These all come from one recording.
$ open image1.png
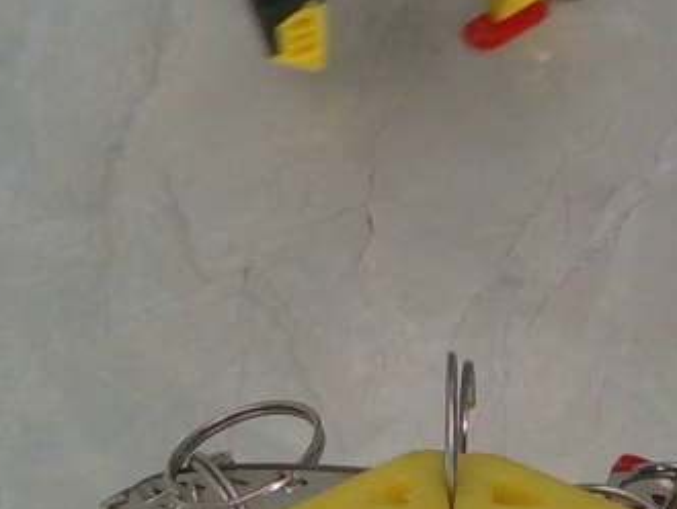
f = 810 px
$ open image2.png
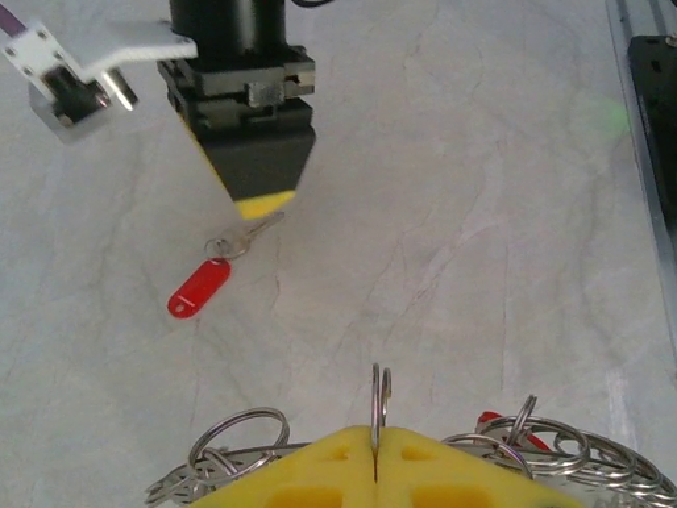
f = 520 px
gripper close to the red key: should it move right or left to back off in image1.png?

left

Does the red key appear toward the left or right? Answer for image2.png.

left

